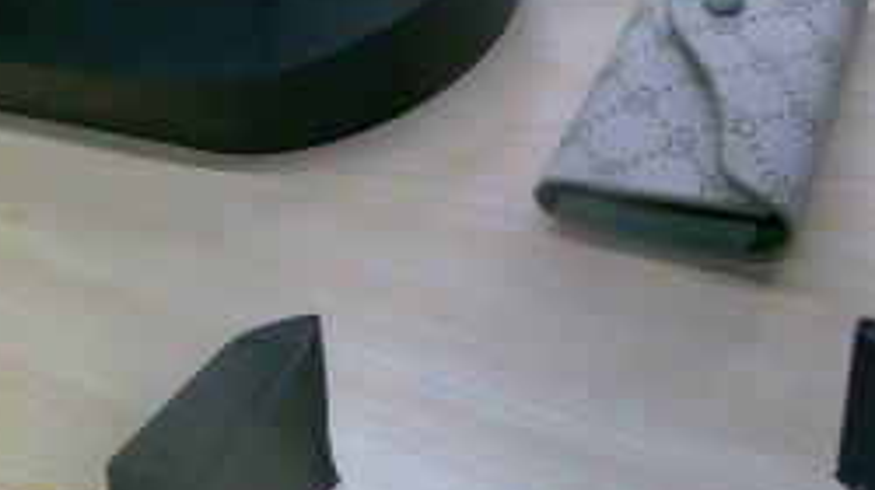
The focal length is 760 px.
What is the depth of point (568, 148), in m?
0.193
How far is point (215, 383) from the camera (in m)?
0.080
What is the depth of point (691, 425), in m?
0.163
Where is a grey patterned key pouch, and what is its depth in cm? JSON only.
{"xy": [680, 169], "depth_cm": 17.8}
